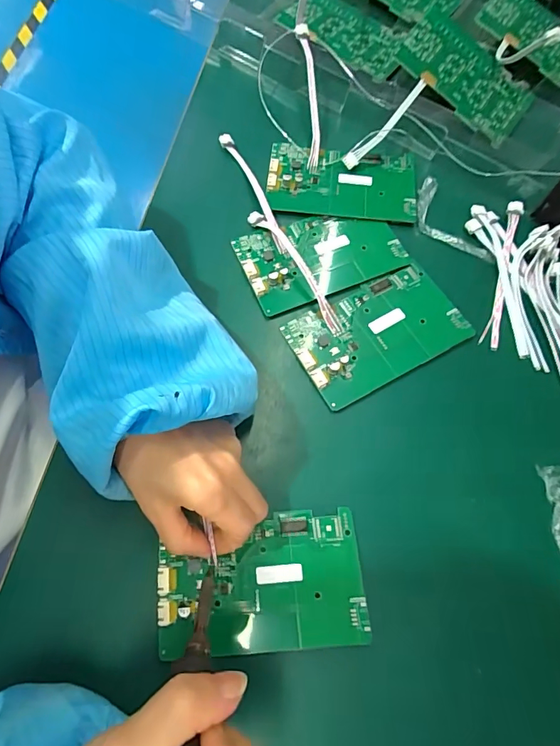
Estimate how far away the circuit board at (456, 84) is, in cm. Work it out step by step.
Opposite edges: (411, 28), (517, 124)
Physical span: about 13.4 cm
Span in the image = sqrt((517 - 411)^2 + (124 - 28)^2) = 143 px
Focal length: about 420 px
Distance = focal length * physical span / span in the image = 420 * 13.4 / 143 = 39.4 cm
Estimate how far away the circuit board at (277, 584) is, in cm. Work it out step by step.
Opposite edges: (157, 595), (363, 577)
Physical span: about 13.4 cm
Span in the image = sqrt((363 - 157)^2 + (595 - 577)^2) = 207 px
Distance = focal length * physical span / span in the image = 420 * 13.4 / 207 = 27.2 cm
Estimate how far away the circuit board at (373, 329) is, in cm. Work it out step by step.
Opposite edges: (305, 372), (445, 294)
Physical span: about 12.6 cm
Span in the image = sqrt((445 - 305)^2 + (372 - 294)^2) = 160 px
Distance = focal length * physical span / span in the image = 420 * 12.6 / 160 = 33.1 cm
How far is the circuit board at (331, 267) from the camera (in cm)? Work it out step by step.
Opposite edges: (246, 280), (389, 226)
Physical span: about 12.8 cm
Span in the image = sqrt((389 - 246)^2 + (280 - 226)^2) = 153 px
Distance = focal length * physical span / span in the image = 420 * 12.8 / 153 = 35.1 cm
